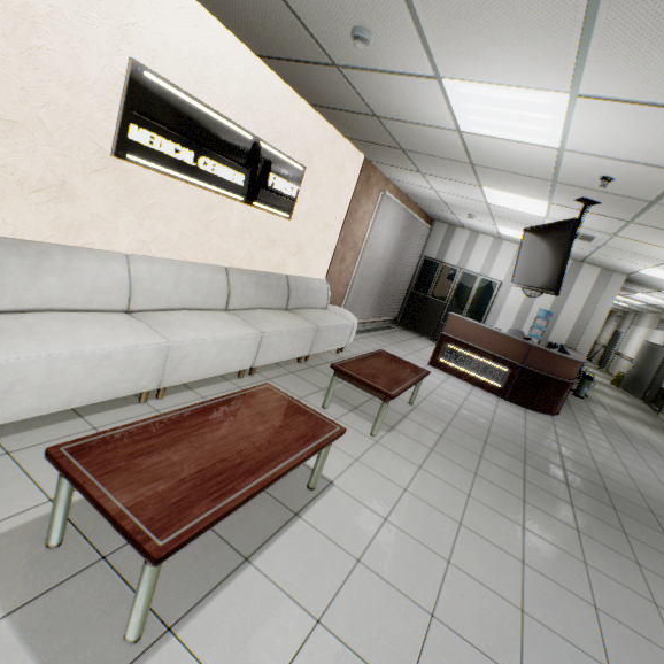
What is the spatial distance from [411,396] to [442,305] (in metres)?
5.65

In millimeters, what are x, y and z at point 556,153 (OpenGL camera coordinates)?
(2180, 1735, -3445)

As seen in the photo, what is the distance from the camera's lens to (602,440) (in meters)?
6.60

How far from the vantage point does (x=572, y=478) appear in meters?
4.59

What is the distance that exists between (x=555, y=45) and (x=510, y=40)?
26cm

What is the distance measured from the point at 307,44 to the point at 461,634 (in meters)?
4.37

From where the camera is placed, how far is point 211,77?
344cm

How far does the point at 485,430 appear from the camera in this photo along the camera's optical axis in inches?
205

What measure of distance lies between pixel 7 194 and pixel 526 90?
12.3 ft

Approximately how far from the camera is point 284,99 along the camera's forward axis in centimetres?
426

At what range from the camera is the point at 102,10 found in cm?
259

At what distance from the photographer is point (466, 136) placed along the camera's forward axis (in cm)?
379

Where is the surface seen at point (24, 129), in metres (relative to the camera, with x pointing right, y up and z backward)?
(-2.07, 1.37, -2.52)

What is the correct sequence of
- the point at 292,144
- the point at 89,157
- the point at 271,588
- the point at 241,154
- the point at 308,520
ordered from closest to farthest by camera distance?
the point at 271,588 → the point at 308,520 → the point at 89,157 → the point at 241,154 → the point at 292,144

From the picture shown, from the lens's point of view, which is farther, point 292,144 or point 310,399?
point 292,144

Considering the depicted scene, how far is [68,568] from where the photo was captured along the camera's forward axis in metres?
1.80

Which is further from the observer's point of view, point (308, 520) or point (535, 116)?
point (535, 116)

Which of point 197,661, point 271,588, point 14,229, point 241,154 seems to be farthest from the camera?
point 241,154

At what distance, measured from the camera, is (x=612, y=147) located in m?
2.96

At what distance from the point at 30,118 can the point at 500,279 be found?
10015 millimetres

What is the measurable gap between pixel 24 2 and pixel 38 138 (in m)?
0.76

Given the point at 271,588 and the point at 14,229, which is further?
the point at 14,229

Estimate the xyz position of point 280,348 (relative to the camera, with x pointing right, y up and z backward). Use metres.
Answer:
(-0.63, -0.20, -4.62)
